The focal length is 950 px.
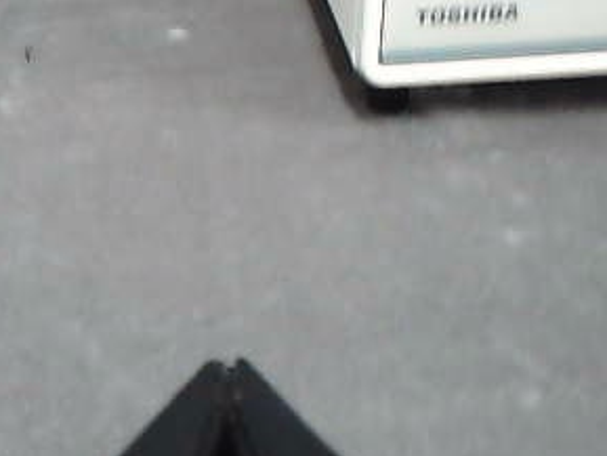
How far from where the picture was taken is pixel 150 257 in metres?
0.337

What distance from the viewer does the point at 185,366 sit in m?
0.295

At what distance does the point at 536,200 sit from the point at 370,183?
0.063 m

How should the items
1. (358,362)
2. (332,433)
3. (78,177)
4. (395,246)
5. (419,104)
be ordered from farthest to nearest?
(419,104)
(78,177)
(395,246)
(358,362)
(332,433)

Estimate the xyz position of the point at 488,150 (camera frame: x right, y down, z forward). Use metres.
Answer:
(0.076, -0.032, 0.399)

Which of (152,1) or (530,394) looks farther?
(152,1)

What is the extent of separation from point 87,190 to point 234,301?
8.9cm

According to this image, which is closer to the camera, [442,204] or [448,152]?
[442,204]

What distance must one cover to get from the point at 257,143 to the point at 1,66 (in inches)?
5.68

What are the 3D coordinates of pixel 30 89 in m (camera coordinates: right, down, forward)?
(-0.127, -0.065, 0.434)

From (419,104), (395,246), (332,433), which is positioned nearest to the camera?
(332,433)

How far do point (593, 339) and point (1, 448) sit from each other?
7.23 inches

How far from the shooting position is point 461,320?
31.6 centimetres

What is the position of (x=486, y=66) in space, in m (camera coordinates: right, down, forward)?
(0.074, -0.066, 0.395)

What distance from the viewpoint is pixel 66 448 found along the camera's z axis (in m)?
0.267

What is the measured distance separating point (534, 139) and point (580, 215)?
0.054 m

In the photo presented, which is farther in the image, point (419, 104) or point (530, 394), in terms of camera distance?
point (419, 104)

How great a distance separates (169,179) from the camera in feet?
1.236

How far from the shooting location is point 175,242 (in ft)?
1.128

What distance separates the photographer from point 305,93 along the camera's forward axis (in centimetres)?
43.7

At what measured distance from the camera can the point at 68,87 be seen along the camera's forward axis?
43.6 centimetres

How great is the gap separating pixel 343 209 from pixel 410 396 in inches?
3.78

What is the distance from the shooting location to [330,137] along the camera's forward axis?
0.406 m
